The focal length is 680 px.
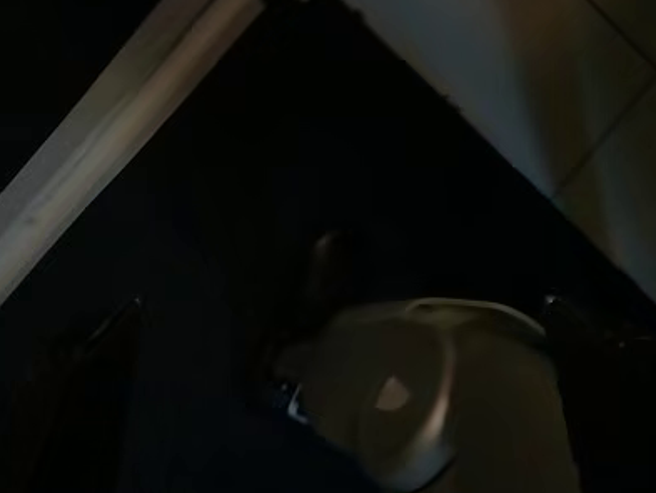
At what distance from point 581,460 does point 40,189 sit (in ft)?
1.715

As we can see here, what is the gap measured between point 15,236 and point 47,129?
89 millimetres

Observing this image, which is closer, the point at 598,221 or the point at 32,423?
the point at 32,423

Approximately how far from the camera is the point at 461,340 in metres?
0.249

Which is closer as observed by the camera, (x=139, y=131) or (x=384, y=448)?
(x=384, y=448)

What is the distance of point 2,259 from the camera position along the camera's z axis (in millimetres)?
538

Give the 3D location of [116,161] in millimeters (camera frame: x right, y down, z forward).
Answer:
(-173, -69, 552)

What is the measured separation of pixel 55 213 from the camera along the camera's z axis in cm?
54.5

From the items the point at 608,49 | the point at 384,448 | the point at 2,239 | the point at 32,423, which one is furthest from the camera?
the point at 608,49

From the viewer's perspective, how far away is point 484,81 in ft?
2.043

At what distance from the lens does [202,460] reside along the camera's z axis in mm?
588

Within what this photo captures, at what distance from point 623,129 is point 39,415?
67.6cm

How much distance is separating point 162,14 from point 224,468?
0.386 m

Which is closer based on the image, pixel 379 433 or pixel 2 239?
pixel 379 433

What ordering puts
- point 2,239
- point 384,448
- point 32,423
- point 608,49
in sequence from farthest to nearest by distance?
point 608,49
point 2,239
point 384,448
point 32,423

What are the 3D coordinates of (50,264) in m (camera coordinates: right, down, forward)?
(-0.226, 0.015, 0.549)

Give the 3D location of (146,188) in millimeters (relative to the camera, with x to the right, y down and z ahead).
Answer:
(-151, -48, 562)

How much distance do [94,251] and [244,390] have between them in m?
0.174

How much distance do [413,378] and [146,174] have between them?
0.365 metres

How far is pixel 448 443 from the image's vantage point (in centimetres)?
24.0

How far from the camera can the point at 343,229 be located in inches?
24.27

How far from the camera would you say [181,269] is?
57.4 centimetres

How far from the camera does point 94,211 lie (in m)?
0.553
